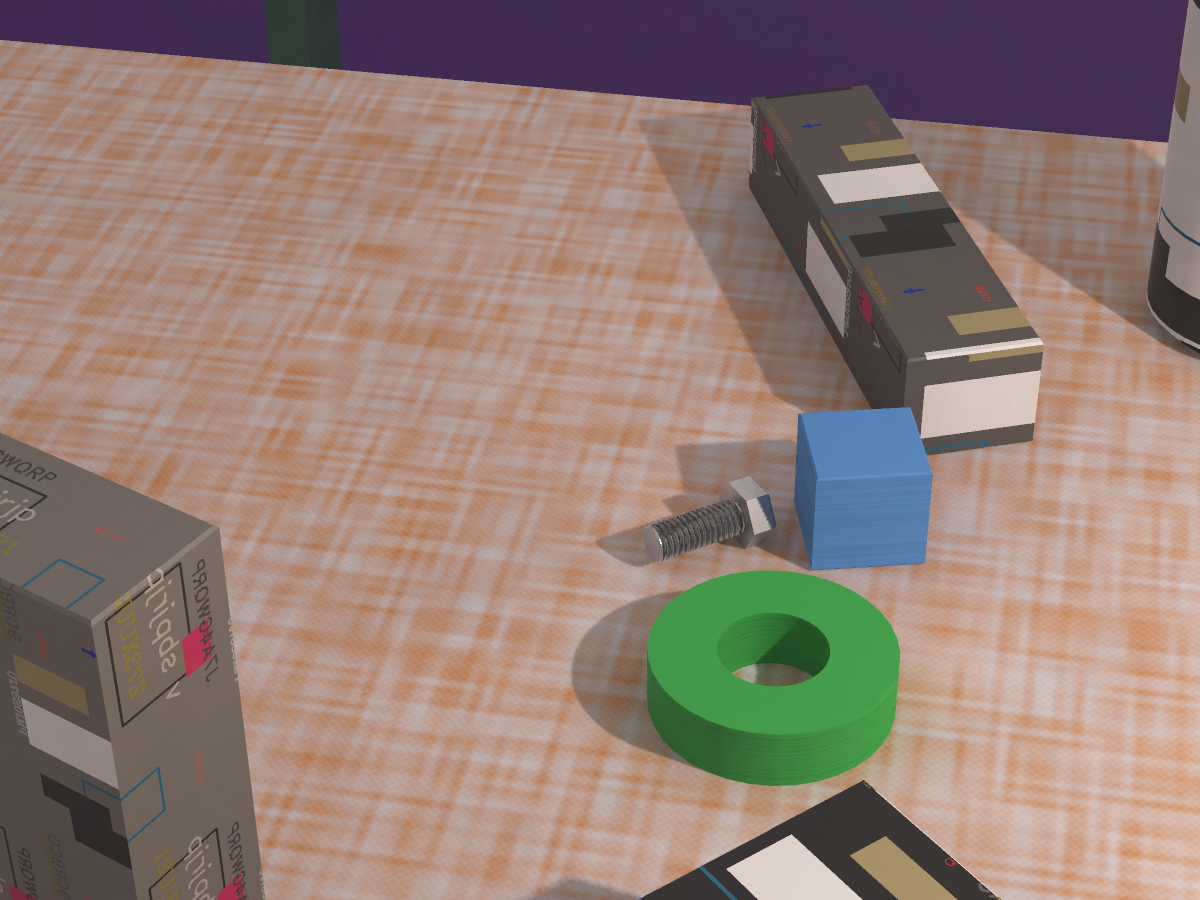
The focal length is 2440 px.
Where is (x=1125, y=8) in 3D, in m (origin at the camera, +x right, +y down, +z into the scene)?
(0.572, -0.480, 2.656)

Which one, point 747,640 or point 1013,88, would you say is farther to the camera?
point 1013,88

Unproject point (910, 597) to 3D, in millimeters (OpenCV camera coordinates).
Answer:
(94, 45, 737)

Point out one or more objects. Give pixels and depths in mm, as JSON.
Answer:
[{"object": "bolt", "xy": [715, 522], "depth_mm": 747}]

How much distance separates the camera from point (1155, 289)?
0.848m

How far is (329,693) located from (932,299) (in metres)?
0.242

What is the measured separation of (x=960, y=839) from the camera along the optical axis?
654mm

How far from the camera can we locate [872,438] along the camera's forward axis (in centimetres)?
74.4

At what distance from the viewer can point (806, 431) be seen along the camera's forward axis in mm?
747

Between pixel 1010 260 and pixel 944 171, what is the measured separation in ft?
0.225

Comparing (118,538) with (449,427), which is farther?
(449,427)

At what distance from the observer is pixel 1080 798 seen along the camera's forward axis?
0.666 meters

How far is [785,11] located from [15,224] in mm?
1828

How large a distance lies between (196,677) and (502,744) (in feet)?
0.602

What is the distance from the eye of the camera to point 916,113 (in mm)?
2463

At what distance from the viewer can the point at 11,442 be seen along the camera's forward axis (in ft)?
1.733

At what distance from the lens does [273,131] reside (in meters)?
0.980
